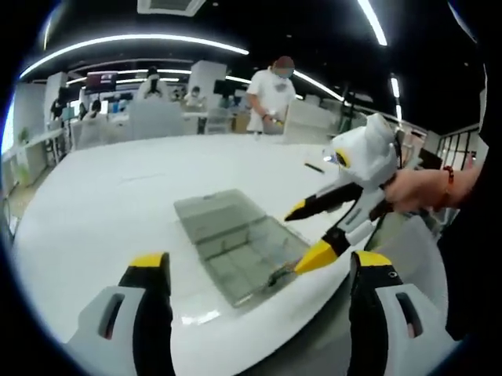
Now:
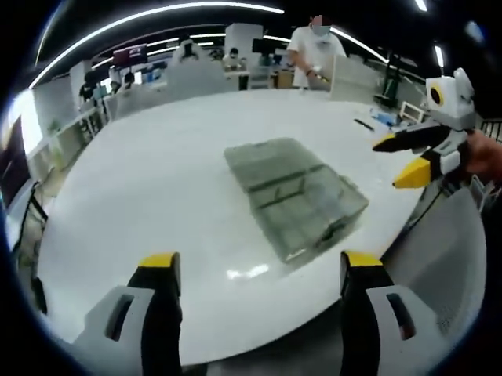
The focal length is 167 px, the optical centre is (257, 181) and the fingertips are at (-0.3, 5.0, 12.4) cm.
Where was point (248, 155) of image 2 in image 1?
[196, 208]
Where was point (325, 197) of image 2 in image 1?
[270, 246]
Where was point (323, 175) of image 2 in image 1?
[266, 226]
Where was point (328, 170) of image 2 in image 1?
[271, 221]
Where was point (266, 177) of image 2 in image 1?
[212, 230]
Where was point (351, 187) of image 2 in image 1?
[295, 235]
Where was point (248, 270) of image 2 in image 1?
[200, 315]
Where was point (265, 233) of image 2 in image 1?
[214, 281]
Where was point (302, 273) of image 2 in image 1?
[251, 316]
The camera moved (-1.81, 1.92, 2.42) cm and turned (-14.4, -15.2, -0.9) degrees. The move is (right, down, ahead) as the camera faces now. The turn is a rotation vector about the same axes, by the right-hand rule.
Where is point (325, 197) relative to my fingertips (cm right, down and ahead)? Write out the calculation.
Same point in image 1: (270, 246)
Lens distortion: too large to triangulate
Estimated depth ≈ 29.6 cm
Right of the camera ≈ 12.9 cm
Down from the camera ≈ 3.0 cm
Offset = (right, down, depth) - fingertips = (12.9, 3.0, 29.6) - (-0.3, 5.0, 12.4) = (13.2, -2.0, 17.2) cm
Between the fingers? no
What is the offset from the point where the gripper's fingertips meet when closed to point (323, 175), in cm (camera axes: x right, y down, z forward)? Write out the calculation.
Same point in image 1: (266, 226)
Lens distortion: too large to triangulate
Estimated depth ≈ 30.5 cm
Right of the camera ≈ 12.7 cm
Down from the camera ≈ -1.1 cm
Offset = (right, down, depth) - fingertips = (12.7, -1.1, 30.5) - (-0.3, 5.0, 12.4) = (13.0, -6.1, 18.1) cm
Between the fingers? no
